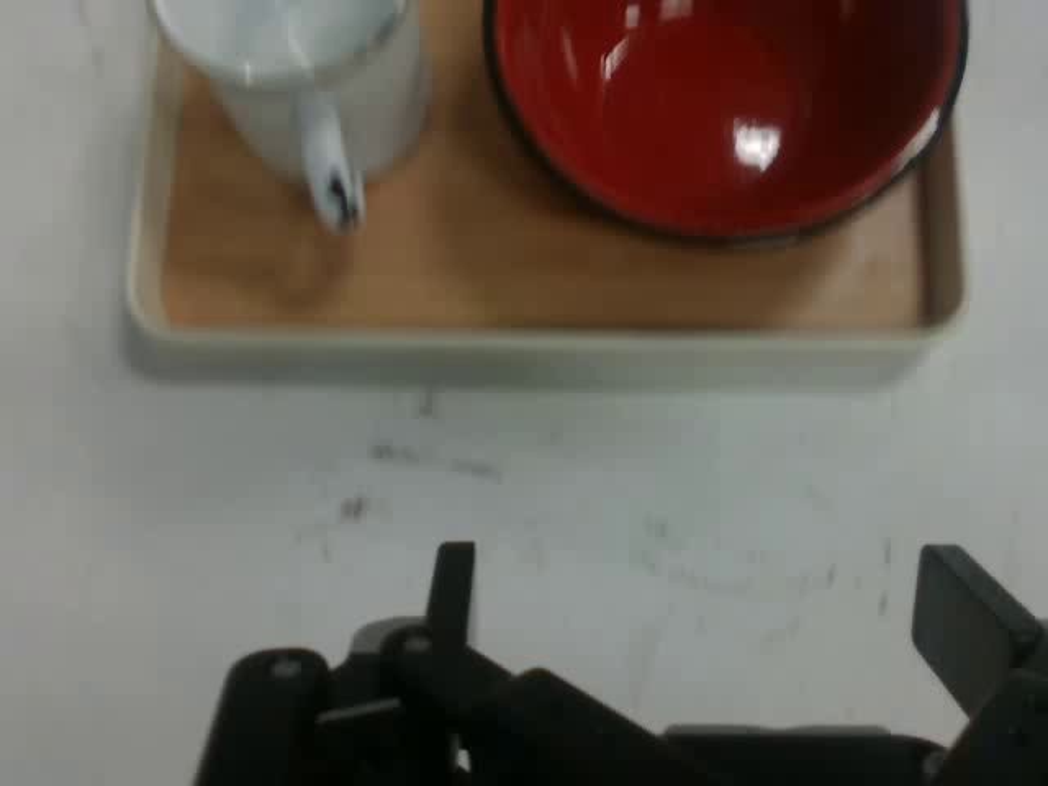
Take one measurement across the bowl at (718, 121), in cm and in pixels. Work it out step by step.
True size ≈ 14.8 cm
Opposite edges: (510, 121), (947, 121)
Size in pixels = 947 - 510 = 437 px
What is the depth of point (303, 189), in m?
0.40
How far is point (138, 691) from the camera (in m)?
0.36
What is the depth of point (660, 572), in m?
0.36
